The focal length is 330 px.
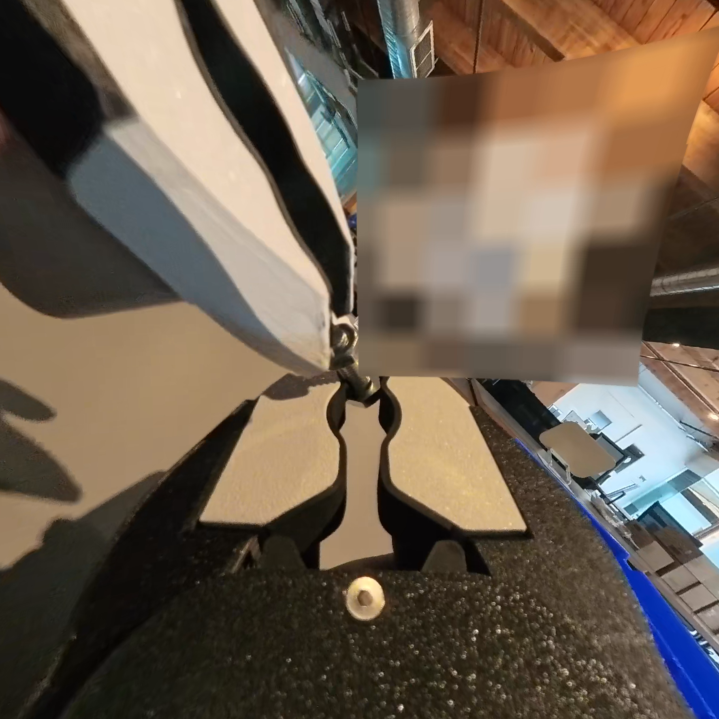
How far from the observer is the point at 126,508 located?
0.140m

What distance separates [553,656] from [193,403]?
0.712 ft

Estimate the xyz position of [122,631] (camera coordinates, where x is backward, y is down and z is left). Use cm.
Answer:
(-4.7, 4.0, 3.5)

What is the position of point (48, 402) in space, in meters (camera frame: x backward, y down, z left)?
(-0.150, 0.020, 0.142)

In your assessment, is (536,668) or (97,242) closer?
(536,668)

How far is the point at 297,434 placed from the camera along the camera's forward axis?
8.1 cm

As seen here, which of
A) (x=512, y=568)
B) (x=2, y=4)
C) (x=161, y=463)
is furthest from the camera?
(x=161, y=463)

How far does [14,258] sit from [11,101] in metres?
0.039

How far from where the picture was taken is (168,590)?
0.052 metres

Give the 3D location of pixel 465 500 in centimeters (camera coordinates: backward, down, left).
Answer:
(-6.6, 2.9, -2.2)

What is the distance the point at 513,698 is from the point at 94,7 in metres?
0.096

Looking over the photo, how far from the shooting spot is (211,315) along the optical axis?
62 millimetres

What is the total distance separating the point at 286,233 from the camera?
65mm

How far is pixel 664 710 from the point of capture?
4.0cm

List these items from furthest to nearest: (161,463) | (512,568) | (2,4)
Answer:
(161,463), (512,568), (2,4)

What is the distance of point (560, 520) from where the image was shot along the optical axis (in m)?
0.062

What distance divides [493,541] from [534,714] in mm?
24

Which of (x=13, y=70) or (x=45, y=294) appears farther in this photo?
(x=45, y=294)

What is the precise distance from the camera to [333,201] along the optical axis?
9.5cm

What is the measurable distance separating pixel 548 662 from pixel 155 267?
8.0cm

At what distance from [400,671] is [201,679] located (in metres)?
0.025

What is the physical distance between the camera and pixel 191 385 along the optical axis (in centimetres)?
22.4
